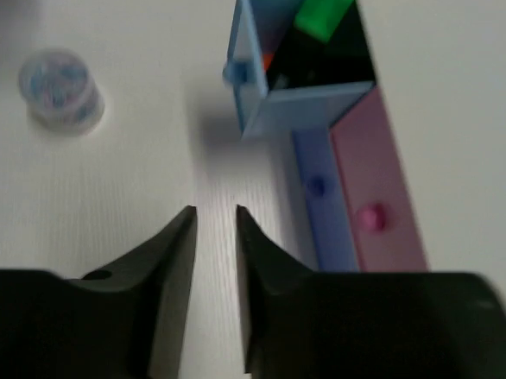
How far apart are the fingertips and the green highlighter @ column 309, row 53?
[A] 3 centimetres
[B] 6 centimetres
[C] 13 centimetres
[C] 13 centimetres
Right or left: which way to slide the gripper toward the drawer @ column 383, row 230?
[A] left
[B] right
[B] right
Does the TCP fall short of the drawer @ column 383, row 230 after 1.4 centimetres along its heading?
[A] Yes
[B] No
[A] Yes
